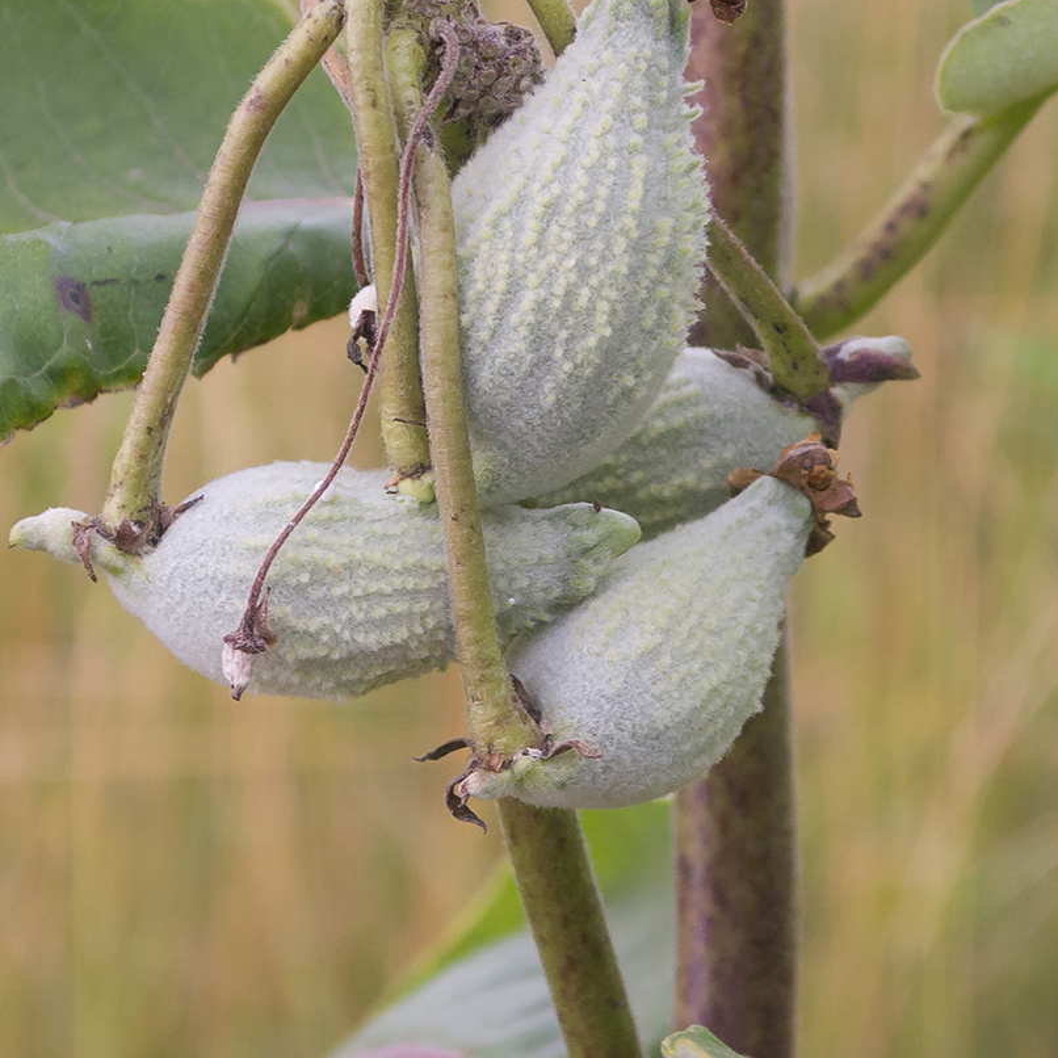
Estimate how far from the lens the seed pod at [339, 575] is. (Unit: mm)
259 millimetres
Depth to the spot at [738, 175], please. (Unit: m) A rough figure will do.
0.35 metres
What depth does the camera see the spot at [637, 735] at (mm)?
260 millimetres
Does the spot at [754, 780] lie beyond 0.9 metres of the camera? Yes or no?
No
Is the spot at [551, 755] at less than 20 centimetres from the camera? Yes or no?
No
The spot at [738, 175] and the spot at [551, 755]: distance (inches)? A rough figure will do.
5 inches
